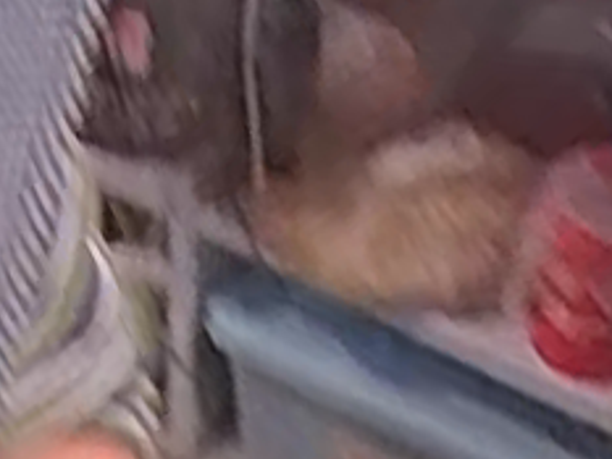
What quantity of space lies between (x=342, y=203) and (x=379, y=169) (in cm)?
4.6

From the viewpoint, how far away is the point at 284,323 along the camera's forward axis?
1.468 meters

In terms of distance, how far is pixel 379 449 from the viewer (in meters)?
1.468

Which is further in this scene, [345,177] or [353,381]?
[353,381]

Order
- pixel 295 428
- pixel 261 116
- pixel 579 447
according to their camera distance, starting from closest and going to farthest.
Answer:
pixel 261 116 → pixel 579 447 → pixel 295 428

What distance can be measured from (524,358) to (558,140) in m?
0.184

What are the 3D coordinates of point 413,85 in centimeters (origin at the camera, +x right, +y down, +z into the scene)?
(8.6, -11.6, 127.4)

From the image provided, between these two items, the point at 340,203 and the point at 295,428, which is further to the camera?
the point at 295,428

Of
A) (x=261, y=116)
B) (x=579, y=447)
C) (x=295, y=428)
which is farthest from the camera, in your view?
(x=295, y=428)

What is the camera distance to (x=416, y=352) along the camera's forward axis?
1401 mm

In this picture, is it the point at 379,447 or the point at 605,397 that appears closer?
the point at 605,397

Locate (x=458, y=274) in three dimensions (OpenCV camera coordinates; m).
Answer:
(0.117, 0.034, 1.230)

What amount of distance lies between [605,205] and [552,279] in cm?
6.8

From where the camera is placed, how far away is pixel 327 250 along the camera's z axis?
1.245 metres

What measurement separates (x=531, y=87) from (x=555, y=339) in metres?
0.241

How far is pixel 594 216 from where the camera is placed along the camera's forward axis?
1.158 m

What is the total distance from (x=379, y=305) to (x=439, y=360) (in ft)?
0.421

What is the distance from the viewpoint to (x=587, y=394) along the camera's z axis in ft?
4.279

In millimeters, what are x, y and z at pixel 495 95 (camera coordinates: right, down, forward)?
(166, -118, 1400)

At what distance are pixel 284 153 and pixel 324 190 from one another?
48 millimetres

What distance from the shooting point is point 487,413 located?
4.536ft

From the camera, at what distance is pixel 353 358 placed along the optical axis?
4.748 ft

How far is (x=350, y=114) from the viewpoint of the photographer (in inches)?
49.68
